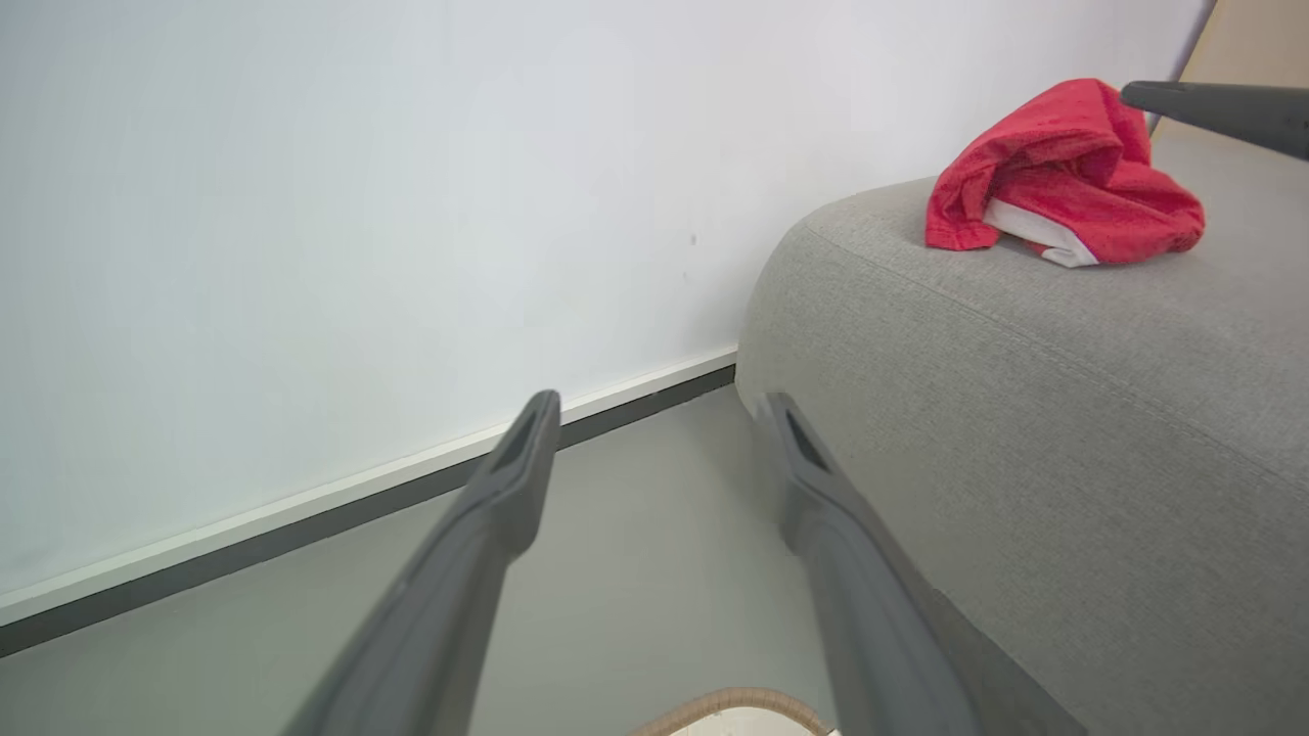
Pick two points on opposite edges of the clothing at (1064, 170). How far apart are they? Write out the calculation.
True size ≈ 13.5 cm
Edges: (1064, 82), (1064, 265)
Apparent size = 265 - 82 = 183 px
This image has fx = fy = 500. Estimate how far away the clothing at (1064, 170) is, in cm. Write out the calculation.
Distance from the camera = focal length · true size / apparent size = 500 · 13.5 / 183 = 36.9 cm
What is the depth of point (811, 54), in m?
0.547
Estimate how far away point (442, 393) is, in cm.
53.5
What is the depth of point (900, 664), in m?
0.067
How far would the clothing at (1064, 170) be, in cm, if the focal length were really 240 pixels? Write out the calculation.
Distance from the camera = focal length · true size / apparent size = 240 · 13.5 / 183 = 17.7 cm
